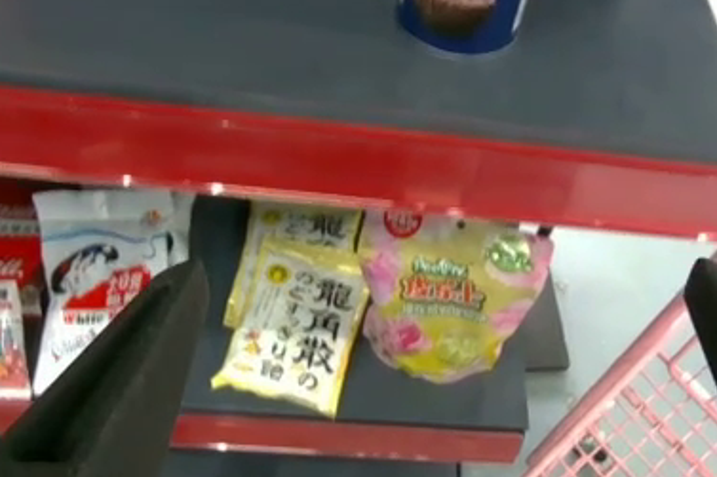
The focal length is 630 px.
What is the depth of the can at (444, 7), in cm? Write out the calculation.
Physical span: about 6.0 cm
Edges: (398, 7), (523, 7)
Span in the image = 523 - 398 = 125 px
Depth = focal length * physical span / span in the image = 630 * 6.0 / 125 = 30.2 cm
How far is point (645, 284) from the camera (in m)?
1.46
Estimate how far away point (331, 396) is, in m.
0.65
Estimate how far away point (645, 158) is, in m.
0.30
